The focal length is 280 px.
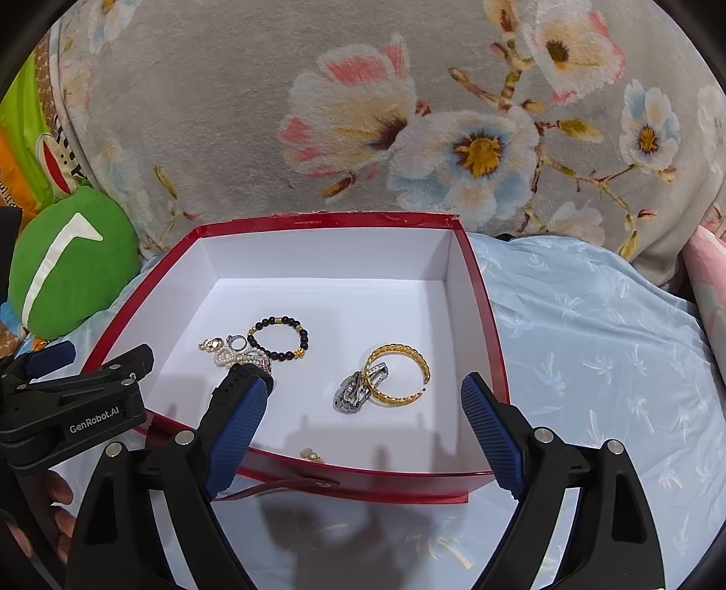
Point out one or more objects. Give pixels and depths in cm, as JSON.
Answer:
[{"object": "red box", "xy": [488, 327], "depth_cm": 17.1}, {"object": "palm-print blue sheet", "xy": [590, 345], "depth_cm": 26.0}, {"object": "floral blanket", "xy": [409, 114], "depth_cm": 28.0}, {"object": "earring", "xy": [311, 454], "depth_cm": 19.6}]

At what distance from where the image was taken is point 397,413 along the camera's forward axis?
218 millimetres

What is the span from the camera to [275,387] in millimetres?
241

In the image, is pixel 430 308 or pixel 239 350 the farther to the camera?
pixel 430 308

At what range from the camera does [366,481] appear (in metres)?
0.122

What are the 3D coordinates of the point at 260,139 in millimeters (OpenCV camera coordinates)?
(-138, -219, 307)

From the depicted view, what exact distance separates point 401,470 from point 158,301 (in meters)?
0.298

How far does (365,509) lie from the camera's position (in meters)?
0.164

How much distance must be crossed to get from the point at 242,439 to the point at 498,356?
0.449 ft

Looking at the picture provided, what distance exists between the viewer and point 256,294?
339mm

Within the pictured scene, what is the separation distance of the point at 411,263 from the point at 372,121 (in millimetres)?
183

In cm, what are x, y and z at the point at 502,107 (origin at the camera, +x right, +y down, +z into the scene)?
(16.7, -24.0, 24.9)

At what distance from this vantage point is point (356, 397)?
0.222 metres

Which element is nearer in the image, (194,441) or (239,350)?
(194,441)

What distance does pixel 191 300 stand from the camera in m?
0.312

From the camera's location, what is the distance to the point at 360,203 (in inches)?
15.34

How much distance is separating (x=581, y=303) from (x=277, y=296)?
390 millimetres

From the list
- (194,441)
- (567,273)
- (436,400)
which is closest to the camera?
(194,441)
